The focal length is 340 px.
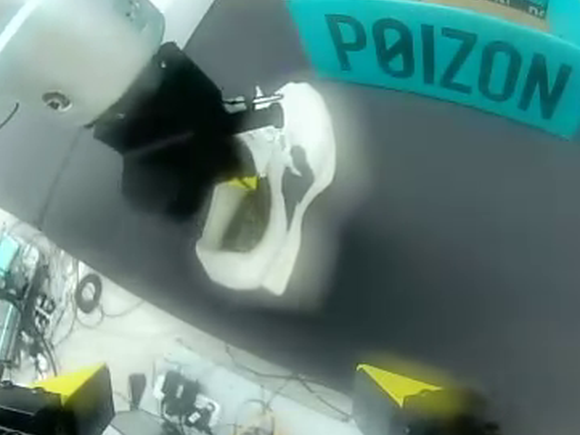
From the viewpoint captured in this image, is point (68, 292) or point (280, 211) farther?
point (68, 292)

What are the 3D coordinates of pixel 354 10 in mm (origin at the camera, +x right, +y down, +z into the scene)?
(84, -244, 343)

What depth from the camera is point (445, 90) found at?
403mm

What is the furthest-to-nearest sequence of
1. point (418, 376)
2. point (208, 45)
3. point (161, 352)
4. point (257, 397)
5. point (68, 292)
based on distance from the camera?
point (68, 292)
point (161, 352)
point (257, 397)
point (208, 45)
point (418, 376)

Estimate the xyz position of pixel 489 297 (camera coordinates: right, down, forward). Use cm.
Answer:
(22.7, 8.2, 32.6)

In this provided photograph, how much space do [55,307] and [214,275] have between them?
1.719 metres

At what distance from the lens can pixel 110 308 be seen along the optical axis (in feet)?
4.549

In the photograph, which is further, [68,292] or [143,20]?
[68,292]

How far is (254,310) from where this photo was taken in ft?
1.314

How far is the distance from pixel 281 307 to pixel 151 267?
212 mm

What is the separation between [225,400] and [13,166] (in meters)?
1.019

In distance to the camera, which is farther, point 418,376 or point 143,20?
point 418,376

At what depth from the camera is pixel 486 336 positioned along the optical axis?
0.312 metres

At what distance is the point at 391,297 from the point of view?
1.183ft

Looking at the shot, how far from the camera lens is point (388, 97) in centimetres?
45.2

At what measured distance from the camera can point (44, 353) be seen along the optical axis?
1.398m

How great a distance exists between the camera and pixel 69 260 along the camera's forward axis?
1574mm

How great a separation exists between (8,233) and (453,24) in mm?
2587

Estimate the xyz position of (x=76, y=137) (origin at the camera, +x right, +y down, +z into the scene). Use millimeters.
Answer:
(-490, -202, 667)

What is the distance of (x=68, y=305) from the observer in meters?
1.472

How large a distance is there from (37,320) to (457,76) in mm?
2119

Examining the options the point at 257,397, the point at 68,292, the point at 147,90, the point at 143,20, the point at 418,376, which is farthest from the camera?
the point at 68,292

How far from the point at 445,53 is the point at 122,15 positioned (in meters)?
0.357
